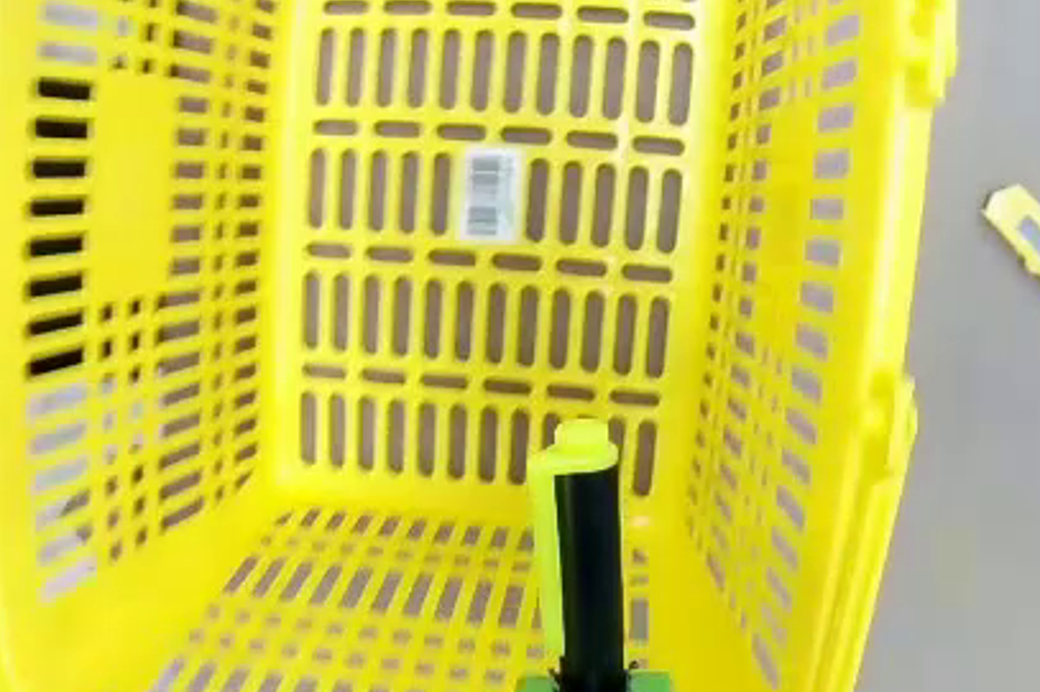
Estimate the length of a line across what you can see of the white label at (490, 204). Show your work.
Physical size ~ 3.9 cm
Endpoints: (488, 242), (493, 150)
Size in the image = sqrt((493 - 488)**2 + (242 - 150)**2) = 92 px
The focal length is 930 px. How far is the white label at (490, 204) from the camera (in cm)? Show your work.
Distance from the camera = focal length * physical size / size in the image = 930 * 3.9 / 92 = 39.4 cm
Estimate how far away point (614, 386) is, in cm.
39.6
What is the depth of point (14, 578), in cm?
24.8
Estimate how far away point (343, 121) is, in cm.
37.8
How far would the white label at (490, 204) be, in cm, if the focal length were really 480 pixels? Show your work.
Distance from the camera = focal length * physical size / size in the image = 480 * 3.9 / 92 = 20.3 cm
